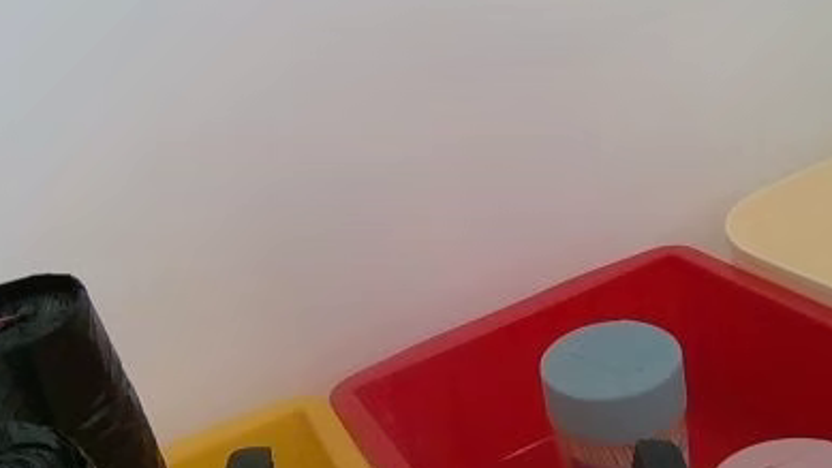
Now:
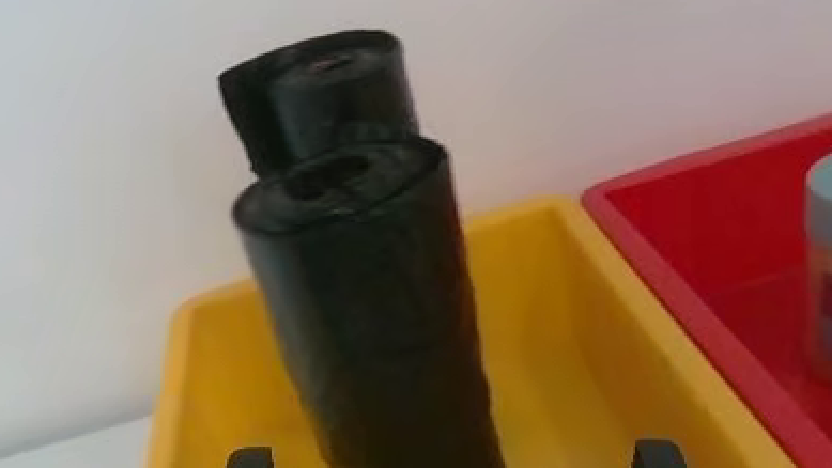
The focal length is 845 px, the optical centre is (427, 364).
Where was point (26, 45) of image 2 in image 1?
out of view
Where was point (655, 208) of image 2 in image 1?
[408, 396]
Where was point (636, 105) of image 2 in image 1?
[378, 293]
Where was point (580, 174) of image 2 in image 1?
[332, 365]
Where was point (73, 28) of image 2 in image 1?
out of view
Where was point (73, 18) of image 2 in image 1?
out of view
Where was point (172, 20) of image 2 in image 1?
out of view
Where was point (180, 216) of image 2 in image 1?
out of view
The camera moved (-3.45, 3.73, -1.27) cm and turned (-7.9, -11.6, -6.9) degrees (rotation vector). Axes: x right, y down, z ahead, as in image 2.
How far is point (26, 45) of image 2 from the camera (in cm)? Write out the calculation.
Match in image 1: out of view, so can't triangulate
Depth by eye ≈ 32.3 cm
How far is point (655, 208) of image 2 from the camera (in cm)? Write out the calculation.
Match in image 1: (408, 396)
Lens distortion: small
With the camera's turn undone = (408, 396) rotated by (7.9, 11.6, 6.9) degrees = (584, 287)
Parallax in y = 287 - 208 = 79 px
Pixels from centre = 287 - 364 = -77 px
Depth = (focal length · move down - pixels from centre · move ahead) / parallax = (845 · 3.73 - (-77) · (-1.27)) / 79 = (3151.85 - 97.79) / 79 = 3054.06 / 79 = 38.7 cm
